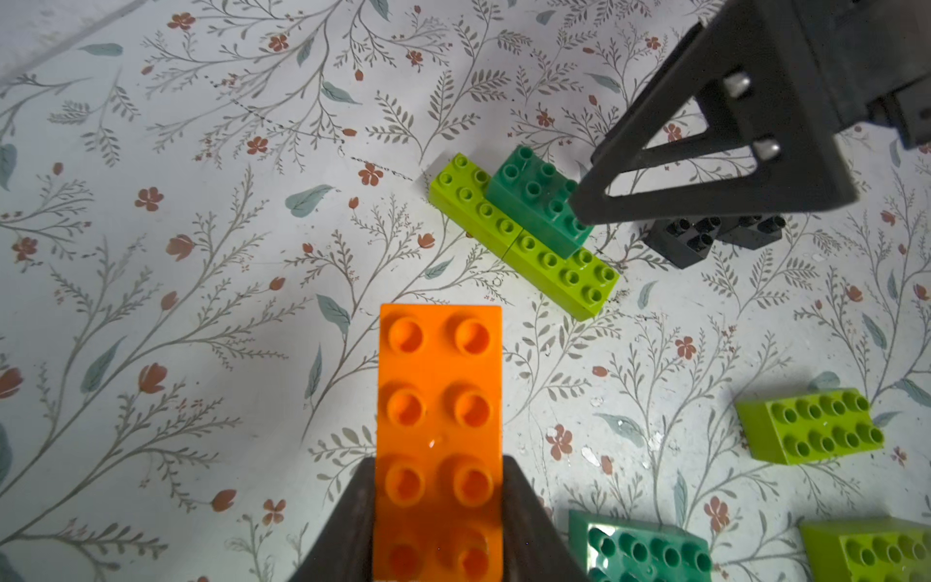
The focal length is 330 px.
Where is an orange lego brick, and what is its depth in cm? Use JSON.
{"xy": [438, 461], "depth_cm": 7.8}
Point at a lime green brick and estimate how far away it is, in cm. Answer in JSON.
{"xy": [816, 427], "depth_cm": 18.4}
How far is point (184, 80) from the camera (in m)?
0.240
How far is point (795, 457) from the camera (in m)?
0.178
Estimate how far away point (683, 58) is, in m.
0.103
